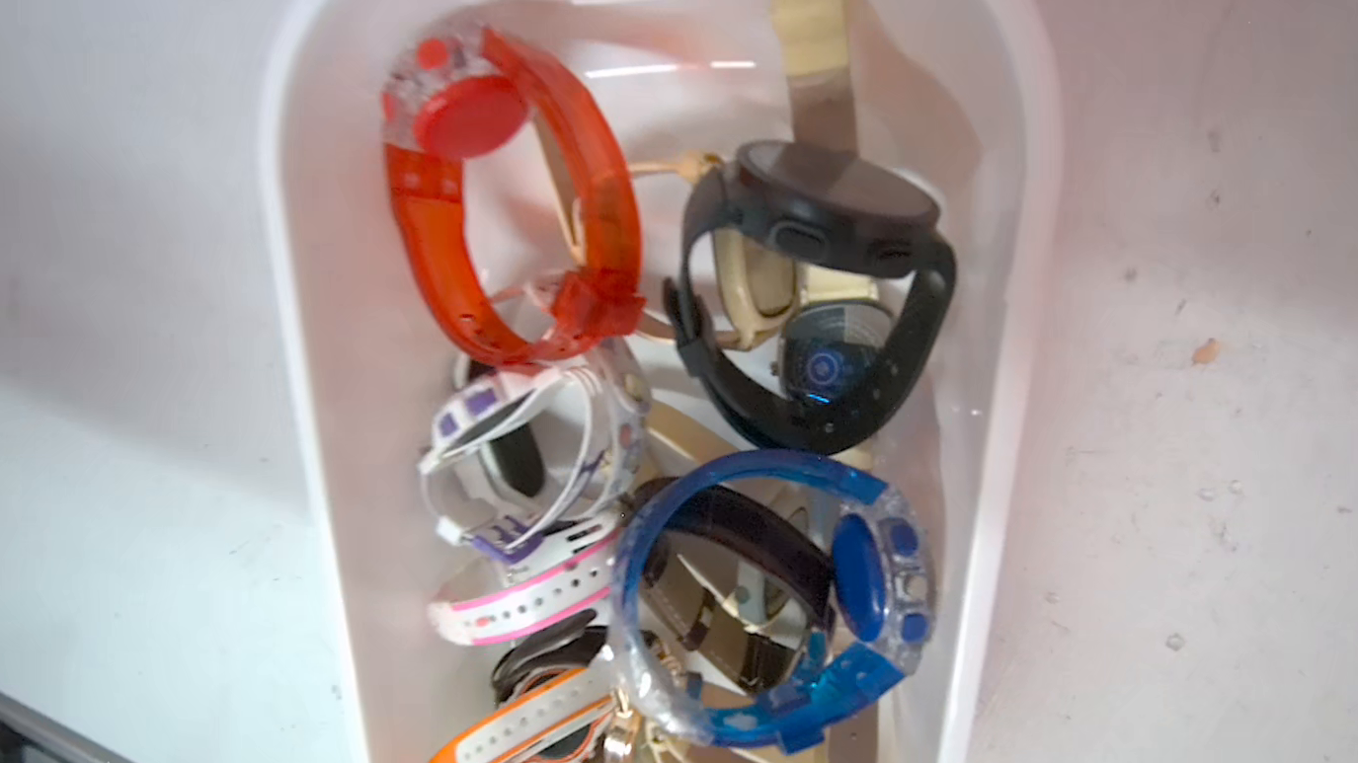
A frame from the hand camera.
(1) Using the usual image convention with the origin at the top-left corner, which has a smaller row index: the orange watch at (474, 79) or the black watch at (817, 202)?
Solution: the orange watch
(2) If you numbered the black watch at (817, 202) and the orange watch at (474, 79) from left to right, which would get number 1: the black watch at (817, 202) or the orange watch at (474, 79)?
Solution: the orange watch
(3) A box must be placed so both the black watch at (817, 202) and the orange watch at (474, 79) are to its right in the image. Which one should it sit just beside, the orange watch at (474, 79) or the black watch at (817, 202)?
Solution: the orange watch
